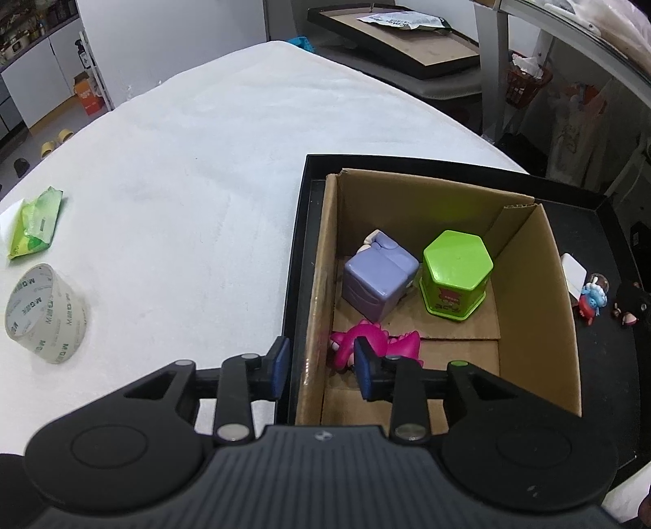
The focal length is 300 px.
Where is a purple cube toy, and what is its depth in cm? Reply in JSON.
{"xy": [378, 274], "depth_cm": 19.3}
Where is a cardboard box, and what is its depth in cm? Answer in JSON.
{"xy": [521, 335], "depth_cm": 17.6}
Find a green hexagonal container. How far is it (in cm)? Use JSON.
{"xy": [457, 263], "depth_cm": 18.4}
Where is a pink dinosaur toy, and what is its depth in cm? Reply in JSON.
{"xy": [407, 344], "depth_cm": 18.8}
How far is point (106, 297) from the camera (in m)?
0.23
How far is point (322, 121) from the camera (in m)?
0.36
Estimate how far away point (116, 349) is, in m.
0.21
